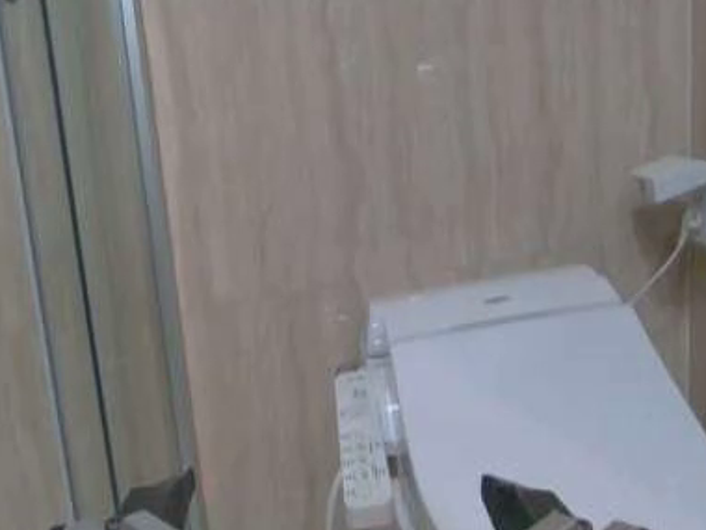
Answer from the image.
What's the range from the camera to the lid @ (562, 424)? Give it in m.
0.813 m.

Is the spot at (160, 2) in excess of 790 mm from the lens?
Yep.

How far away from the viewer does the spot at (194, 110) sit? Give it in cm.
116.3 cm.

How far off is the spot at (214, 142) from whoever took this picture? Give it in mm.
1171 mm.

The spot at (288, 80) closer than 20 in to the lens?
Nope.

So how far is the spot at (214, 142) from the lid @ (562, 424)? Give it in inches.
29.0 in.

